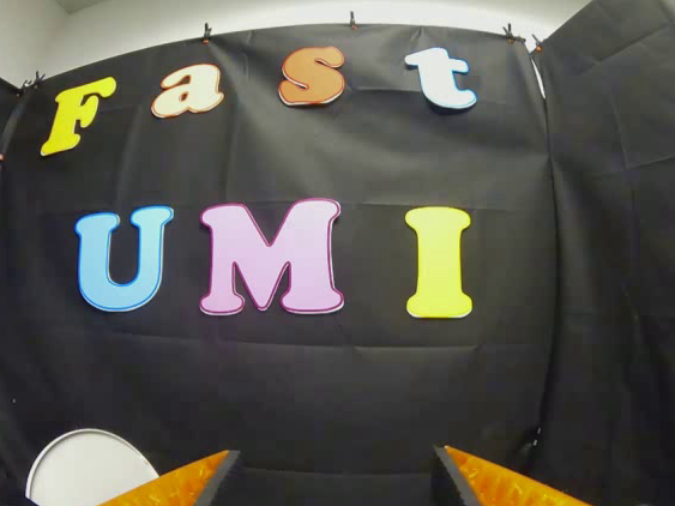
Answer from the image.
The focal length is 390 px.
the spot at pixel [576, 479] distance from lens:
71.7 centimetres
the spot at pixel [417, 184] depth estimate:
99.9 centimetres
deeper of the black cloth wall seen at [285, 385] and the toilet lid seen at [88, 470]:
the black cloth wall
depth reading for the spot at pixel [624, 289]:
73.7 centimetres
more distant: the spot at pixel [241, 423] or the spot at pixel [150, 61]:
the spot at pixel [150, 61]
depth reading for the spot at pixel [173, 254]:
98.9 centimetres
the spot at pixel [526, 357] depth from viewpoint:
89.6 centimetres
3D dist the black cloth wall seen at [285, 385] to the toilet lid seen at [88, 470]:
56.0 centimetres
